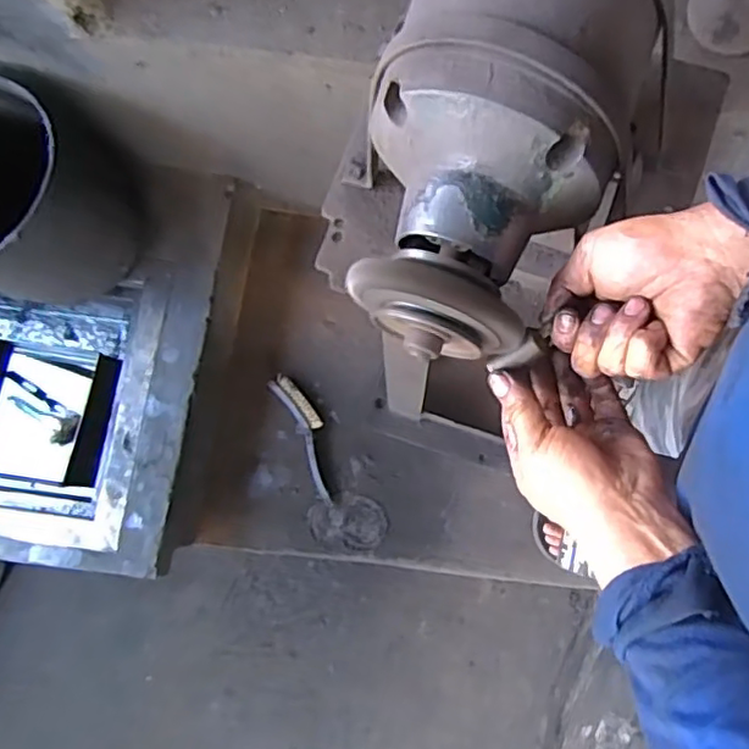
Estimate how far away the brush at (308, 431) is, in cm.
132.5
